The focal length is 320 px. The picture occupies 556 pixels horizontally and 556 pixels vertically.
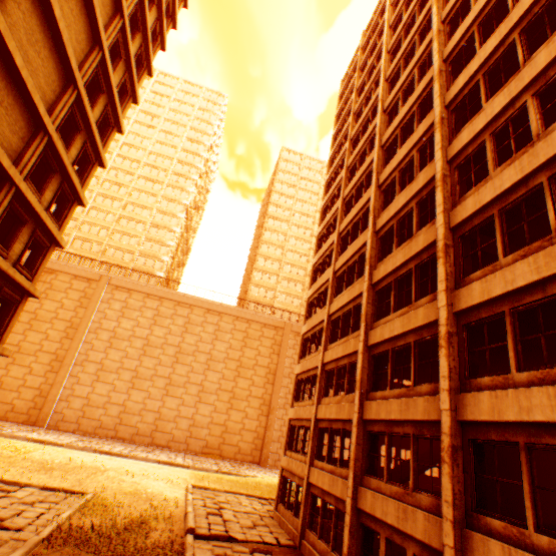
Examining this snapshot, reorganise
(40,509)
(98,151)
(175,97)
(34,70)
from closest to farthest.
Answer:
(34,70), (40,509), (98,151), (175,97)

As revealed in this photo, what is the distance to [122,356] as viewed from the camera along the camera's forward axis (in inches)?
1512

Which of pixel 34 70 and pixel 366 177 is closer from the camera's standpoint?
pixel 34 70

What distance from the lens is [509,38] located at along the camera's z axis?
10.9 metres

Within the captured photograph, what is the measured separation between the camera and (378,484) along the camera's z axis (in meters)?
10.6

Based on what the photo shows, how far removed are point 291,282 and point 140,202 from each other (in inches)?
1186

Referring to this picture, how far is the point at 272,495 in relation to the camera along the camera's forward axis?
82.6 ft

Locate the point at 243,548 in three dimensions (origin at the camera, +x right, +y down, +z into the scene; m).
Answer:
(-1.45, 11.52, 13.03)

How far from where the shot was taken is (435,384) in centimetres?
943

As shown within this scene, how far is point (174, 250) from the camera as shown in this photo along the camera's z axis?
5829 cm

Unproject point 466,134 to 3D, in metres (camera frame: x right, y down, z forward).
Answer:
(6.53, -4.93, 11.42)

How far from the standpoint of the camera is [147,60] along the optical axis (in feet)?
76.9

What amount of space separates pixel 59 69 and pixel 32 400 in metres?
34.6

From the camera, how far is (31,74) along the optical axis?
13005 millimetres

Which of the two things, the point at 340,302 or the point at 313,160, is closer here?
the point at 340,302

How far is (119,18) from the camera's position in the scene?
1818 cm

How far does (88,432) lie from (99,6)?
3737 centimetres

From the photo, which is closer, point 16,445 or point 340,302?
point 340,302

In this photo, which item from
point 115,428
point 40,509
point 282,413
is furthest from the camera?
point 282,413

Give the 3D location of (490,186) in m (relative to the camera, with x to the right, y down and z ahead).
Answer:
(6.19, -2.63, 9.53)

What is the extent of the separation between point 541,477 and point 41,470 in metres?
27.8

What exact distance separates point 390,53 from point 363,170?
8.98 m

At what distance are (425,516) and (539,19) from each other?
15396 mm
